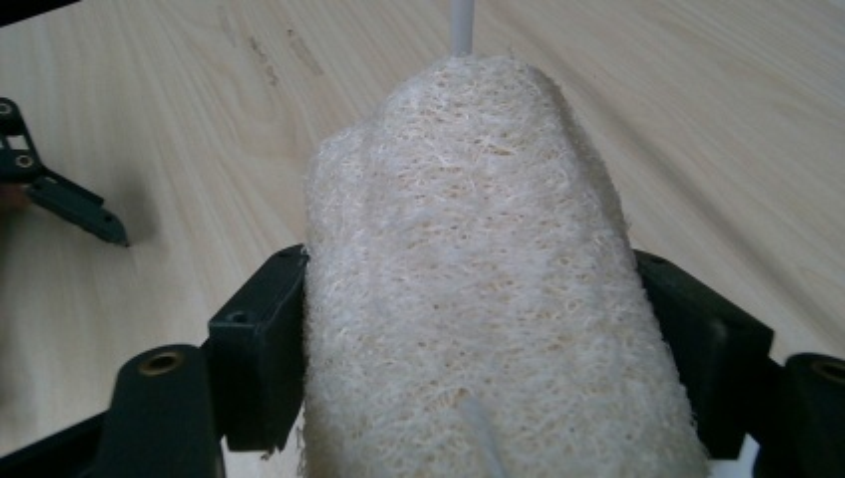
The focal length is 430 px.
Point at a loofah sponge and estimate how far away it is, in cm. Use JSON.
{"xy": [491, 367], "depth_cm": 5.8}
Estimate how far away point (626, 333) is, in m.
0.065
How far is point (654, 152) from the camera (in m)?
0.220
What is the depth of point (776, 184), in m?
0.207
